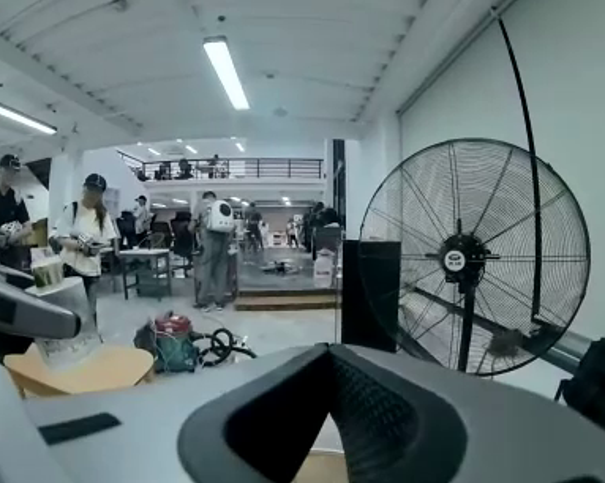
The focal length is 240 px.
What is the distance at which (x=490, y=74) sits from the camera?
1122 millimetres

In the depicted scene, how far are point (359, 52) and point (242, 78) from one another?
56.98 inches

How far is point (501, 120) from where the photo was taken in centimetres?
112.4

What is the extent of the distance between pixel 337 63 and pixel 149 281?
441.5 cm

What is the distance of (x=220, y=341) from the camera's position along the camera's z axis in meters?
2.03

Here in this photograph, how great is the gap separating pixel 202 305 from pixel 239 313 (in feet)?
1.91

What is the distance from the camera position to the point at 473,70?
1.28 metres

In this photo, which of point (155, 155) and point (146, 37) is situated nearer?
point (146, 37)

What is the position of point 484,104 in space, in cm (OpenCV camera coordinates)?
(126.6, -96.7, 125.0)

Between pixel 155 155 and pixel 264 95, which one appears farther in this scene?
pixel 155 155

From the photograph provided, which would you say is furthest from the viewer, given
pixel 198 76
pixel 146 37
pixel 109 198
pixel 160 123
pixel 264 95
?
pixel 109 198

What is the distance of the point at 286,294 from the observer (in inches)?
146.69

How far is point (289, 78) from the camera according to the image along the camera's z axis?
2601mm

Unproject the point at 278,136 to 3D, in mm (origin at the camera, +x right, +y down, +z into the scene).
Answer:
(-426, -1770, 3841)

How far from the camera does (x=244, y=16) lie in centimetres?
158.4

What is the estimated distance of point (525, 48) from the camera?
30.65 inches

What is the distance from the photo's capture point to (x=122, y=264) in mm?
3817

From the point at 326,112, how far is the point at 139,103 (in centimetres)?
291.8

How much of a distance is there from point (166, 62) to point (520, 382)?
4.08m

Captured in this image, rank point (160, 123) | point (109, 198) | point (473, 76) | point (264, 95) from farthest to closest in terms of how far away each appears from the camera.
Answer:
point (109, 198) > point (160, 123) > point (264, 95) > point (473, 76)

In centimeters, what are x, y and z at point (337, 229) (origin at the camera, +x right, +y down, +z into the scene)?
(63.7, -21.8, 434.9)

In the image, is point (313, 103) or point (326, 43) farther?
point (313, 103)

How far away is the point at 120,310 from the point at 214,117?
3.37 m
